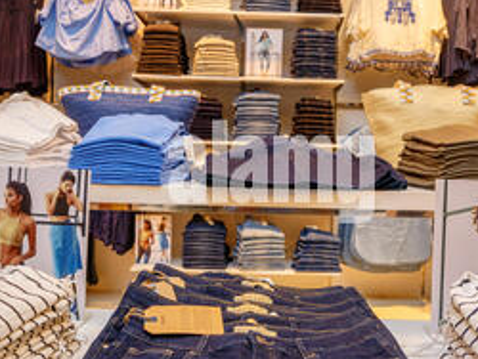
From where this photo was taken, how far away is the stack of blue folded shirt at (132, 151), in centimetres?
Somewhere near 203 cm.
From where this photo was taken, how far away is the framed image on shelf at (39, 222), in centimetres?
Somewhere near 189 cm.
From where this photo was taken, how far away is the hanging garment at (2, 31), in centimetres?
Somewhere near 432 cm.
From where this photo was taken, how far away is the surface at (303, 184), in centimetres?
Somewhere near 213 cm.
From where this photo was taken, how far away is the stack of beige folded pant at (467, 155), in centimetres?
Somewhere near 205 cm.
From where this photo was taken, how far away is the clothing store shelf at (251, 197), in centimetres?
Somewhere near 200 cm.
